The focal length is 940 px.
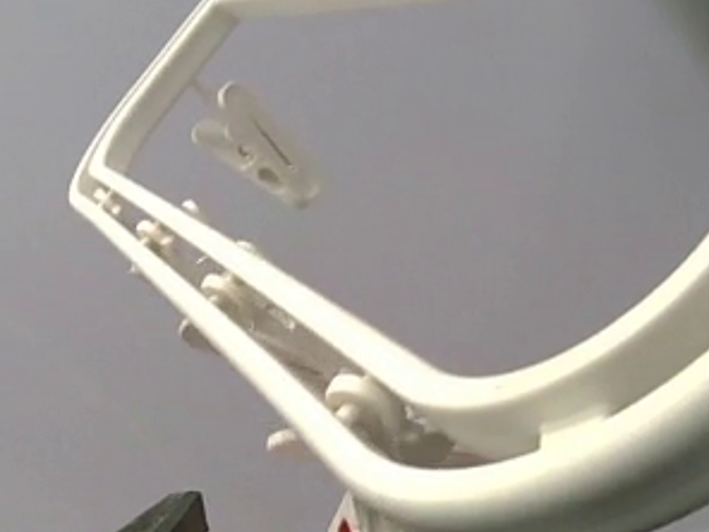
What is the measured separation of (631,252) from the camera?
594 millimetres

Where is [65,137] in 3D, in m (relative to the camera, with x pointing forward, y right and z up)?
(0.626, -0.185, 0.080)

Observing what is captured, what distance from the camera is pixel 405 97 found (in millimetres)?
578

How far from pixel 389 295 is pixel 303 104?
138mm

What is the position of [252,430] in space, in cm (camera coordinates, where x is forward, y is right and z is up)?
(70.8, -7.7, -12.5)

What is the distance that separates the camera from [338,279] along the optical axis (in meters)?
0.639

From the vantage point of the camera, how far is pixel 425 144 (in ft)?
1.932

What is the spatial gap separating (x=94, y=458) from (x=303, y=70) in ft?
1.188

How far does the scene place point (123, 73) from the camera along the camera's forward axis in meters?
0.600

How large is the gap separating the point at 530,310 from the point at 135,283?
0.897 feet

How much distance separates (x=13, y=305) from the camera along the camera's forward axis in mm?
692

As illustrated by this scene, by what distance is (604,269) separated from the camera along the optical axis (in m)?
0.602

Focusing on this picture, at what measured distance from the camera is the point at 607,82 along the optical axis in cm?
55.4

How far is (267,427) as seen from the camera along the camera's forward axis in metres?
0.704

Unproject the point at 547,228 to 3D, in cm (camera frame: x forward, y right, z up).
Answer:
(59.8, 12.1, 2.2)

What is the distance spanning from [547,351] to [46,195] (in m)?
0.352
